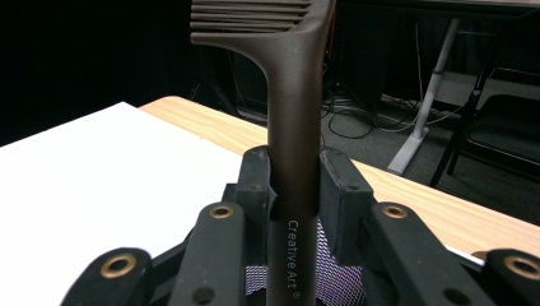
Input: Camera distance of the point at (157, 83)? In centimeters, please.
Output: 124.4 cm
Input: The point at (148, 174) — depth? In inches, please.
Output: 12.5 in
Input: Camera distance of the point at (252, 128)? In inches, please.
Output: 17.0 in
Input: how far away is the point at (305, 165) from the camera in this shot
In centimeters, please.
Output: 8.1 cm
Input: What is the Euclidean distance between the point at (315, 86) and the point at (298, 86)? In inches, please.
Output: 0.2 in
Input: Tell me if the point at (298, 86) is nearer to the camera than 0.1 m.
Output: Yep
